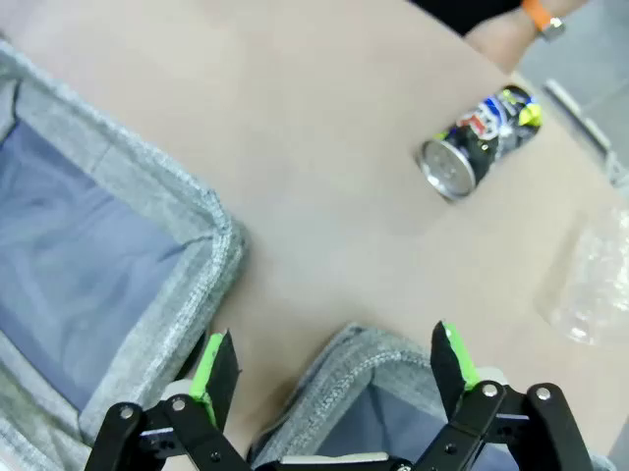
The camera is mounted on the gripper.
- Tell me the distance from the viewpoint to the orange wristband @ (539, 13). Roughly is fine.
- 0.30 m
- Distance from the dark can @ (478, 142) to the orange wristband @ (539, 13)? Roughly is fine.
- 0.26 m
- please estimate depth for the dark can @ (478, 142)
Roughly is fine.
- 0.23 m
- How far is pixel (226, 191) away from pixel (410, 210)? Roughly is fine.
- 0.14 m
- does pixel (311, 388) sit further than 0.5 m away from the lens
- no
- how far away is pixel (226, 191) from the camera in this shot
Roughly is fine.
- 0.25 m
